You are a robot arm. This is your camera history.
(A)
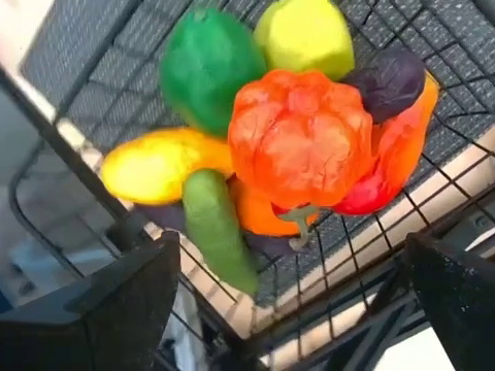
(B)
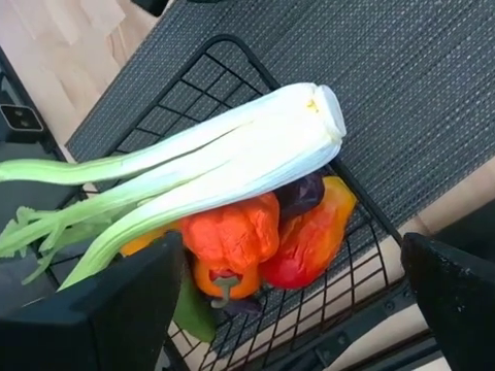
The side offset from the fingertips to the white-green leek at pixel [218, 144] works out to 1.6 in left.
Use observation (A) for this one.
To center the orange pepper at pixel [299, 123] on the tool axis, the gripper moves 0.2 in right and 1.1 in up.
